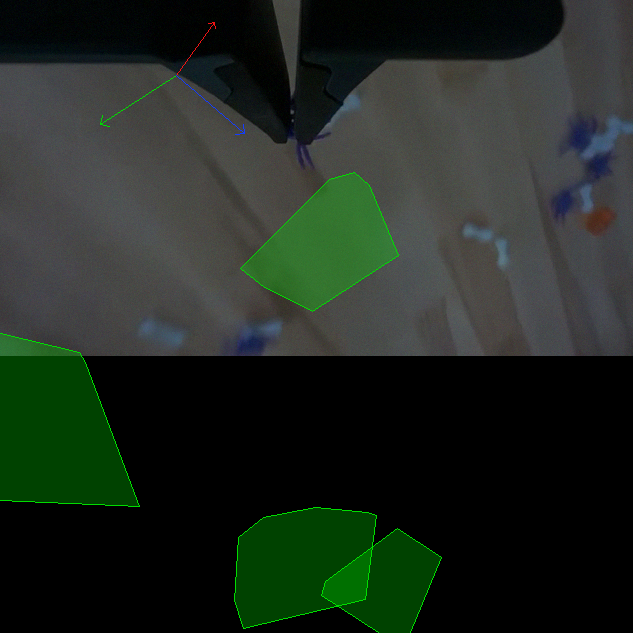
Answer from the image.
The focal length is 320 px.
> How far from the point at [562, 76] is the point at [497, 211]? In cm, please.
9.8
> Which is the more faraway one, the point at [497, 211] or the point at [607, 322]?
point at [607, 322]
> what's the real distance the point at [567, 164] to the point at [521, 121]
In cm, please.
6.3
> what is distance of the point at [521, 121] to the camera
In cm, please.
21.2
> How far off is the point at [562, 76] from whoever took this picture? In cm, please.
21.0
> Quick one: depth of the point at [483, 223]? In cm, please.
23.0
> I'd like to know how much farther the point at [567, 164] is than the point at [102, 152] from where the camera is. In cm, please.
9.2
